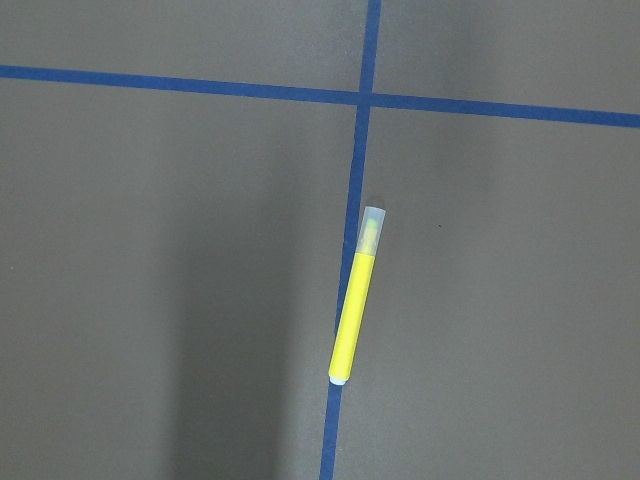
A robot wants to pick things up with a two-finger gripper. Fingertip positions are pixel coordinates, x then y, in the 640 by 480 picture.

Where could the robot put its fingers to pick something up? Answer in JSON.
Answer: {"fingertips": [[332, 289], [380, 299]]}

